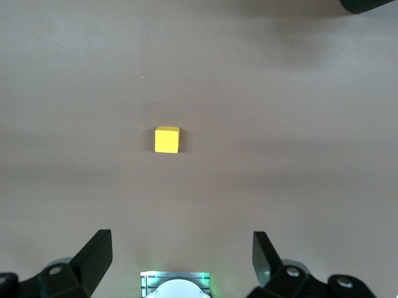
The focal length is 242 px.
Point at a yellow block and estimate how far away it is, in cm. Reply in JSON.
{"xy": [166, 140], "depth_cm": 51.8}
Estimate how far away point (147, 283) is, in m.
0.690
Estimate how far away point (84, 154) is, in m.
0.575
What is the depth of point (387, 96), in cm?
55.2
